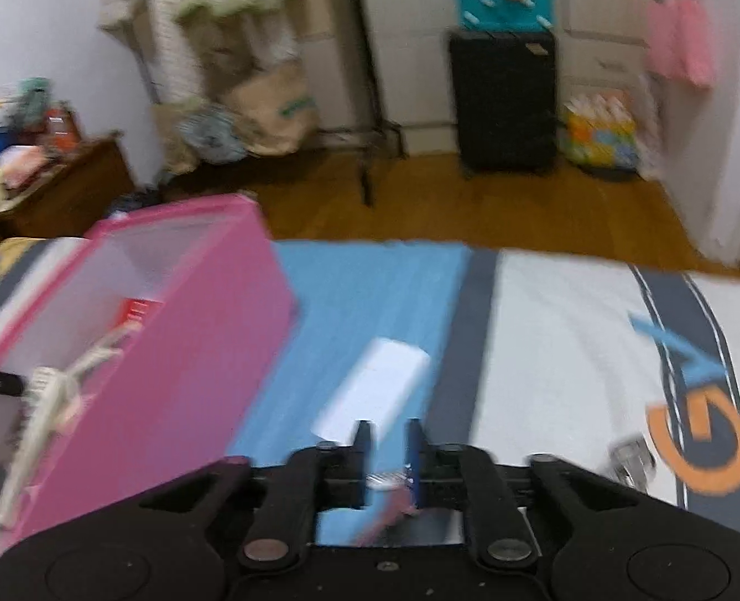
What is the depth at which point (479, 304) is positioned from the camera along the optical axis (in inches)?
12.09

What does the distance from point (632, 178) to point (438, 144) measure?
775mm

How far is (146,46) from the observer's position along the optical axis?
133.7 cm

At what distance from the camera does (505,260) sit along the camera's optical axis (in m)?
0.344

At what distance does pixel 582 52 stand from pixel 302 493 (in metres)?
1.641

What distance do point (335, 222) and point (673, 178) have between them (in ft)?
3.910

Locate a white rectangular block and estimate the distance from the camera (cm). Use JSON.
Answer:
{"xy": [376, 392], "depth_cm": 26.0}

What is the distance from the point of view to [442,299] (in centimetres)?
31.9

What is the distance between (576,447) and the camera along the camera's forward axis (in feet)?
0.658

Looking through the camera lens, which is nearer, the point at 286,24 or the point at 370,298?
the point at 370,298

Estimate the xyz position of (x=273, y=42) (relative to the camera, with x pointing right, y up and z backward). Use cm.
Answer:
(-37.6, 99.9, -133.9)

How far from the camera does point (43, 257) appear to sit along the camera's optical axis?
0.627 m

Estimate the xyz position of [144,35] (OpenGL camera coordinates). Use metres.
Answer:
(-0.964, 1.157, -1.298)

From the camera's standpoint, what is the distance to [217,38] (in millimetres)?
1384

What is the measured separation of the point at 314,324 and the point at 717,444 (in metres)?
0.303

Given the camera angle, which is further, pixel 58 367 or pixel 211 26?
pixel 211 26

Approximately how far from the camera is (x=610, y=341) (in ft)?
0.819
